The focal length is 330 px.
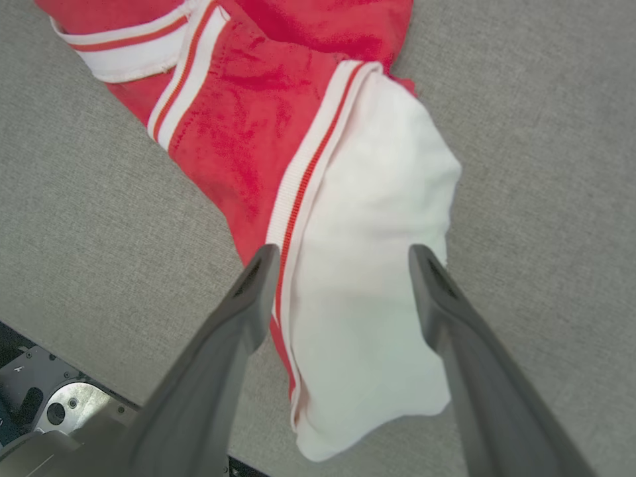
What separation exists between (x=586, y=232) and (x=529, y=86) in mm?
90

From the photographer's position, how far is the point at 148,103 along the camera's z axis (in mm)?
162

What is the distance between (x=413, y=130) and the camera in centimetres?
11.2

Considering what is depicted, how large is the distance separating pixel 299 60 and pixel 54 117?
0.16 meters

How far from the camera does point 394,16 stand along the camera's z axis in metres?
0.16

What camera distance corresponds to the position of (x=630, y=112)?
174mm

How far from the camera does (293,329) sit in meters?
0.13

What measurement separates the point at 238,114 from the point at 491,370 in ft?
0.44

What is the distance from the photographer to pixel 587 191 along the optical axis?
0.563ft

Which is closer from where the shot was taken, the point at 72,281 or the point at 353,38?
the point at 353,38

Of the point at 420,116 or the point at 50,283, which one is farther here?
the point at 50,283

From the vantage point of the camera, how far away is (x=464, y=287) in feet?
0.57

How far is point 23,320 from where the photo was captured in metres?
0.21

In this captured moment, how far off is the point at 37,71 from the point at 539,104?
30.0 centimetres

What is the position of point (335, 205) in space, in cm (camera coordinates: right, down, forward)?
(0.6, -1.2, 11.8)

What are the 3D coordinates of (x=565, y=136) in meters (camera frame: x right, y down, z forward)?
(0.142, -0.059, 0.174)

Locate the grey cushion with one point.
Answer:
(34,198)

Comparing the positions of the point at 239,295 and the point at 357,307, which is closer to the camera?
the point at 239,295
